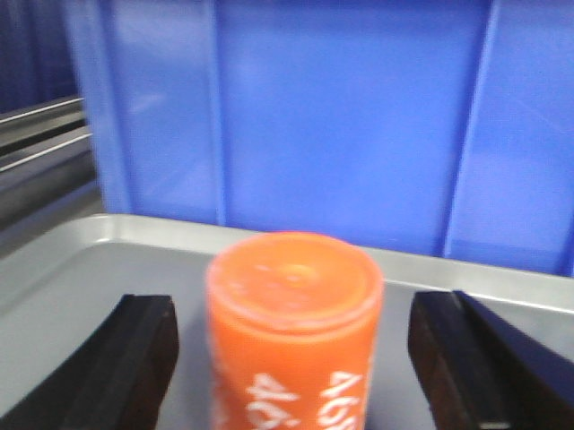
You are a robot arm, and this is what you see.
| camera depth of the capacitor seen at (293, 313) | 4.0 in |
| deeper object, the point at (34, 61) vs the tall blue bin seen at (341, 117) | the point at (34, 61) |
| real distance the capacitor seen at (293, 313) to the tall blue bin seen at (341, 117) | 6.3 in |
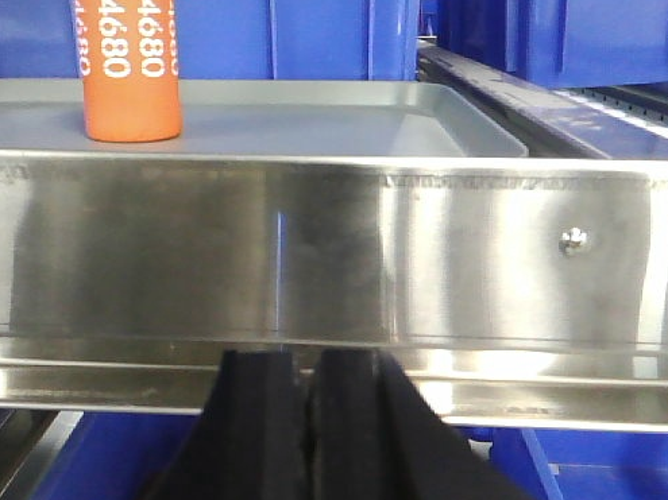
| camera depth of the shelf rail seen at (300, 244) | 8.1 in |
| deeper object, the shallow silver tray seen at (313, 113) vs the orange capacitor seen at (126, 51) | the shallow silver tray |
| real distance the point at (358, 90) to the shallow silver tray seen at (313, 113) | 2.0 in |
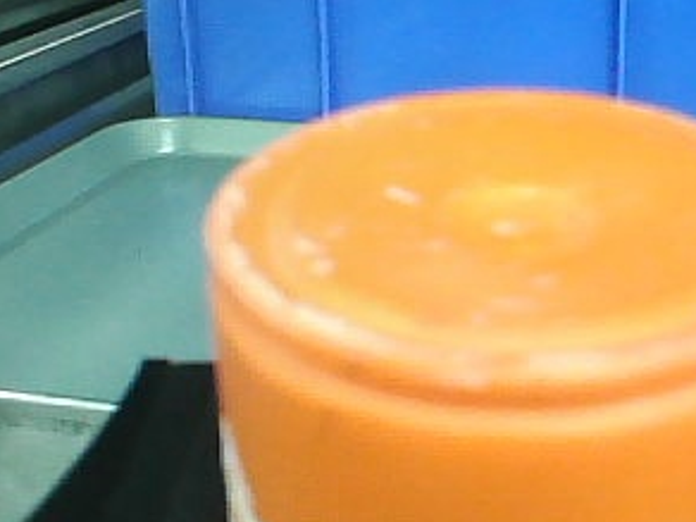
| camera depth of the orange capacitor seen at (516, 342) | 2.8 in |
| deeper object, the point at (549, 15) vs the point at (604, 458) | the point at (549, 15) |
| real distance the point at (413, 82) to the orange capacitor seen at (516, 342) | 18.4 in |
